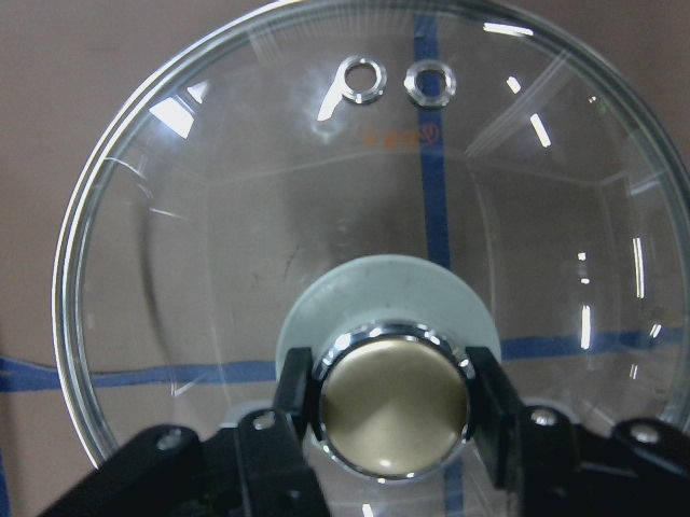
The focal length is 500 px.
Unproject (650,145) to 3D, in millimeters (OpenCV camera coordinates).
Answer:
(95, -36, 162)

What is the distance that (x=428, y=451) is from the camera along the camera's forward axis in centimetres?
12.3

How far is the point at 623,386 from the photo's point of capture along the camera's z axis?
22.8 centimetres

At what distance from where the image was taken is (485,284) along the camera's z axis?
22.0 centimetres

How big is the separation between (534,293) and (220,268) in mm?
136

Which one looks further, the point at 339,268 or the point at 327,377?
the point at 339,268

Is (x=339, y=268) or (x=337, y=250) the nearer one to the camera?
(x=339, y=268)

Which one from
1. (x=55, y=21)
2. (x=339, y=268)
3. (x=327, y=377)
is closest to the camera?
(x=327, y=377)

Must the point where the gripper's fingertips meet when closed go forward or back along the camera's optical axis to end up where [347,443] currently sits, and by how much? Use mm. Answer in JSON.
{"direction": "back", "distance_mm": 36}

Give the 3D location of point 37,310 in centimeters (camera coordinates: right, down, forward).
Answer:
(-13.8, 2.4, 21.9)

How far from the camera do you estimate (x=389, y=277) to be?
0.141m

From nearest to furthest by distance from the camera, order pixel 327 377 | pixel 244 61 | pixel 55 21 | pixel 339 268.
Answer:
1. pixel 327 377
2. pixel 339 268
3. pixel 244 61
4. pixel 55 21

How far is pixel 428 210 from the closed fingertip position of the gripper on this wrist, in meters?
0.082

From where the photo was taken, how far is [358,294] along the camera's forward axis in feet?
0.461

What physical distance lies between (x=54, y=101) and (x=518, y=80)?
0.186m

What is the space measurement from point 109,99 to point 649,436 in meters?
0.216

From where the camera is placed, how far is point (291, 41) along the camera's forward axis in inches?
6.96

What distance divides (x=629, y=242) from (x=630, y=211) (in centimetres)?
1.4

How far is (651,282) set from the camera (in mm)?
217

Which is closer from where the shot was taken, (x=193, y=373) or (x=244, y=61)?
(x=244, y=61)

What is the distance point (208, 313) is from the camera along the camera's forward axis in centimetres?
22.0

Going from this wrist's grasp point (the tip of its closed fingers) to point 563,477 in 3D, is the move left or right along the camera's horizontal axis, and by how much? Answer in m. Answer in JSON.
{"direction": "right", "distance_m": 0.023}

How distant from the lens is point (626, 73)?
20.8cm

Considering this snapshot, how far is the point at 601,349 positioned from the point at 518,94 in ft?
0.389

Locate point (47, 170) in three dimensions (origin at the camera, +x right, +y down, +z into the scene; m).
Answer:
(-0.128, -0.036, 0.211)

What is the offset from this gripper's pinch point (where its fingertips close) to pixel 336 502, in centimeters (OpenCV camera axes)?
(-1.9, 6.6, 5.4)

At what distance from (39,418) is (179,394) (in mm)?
66
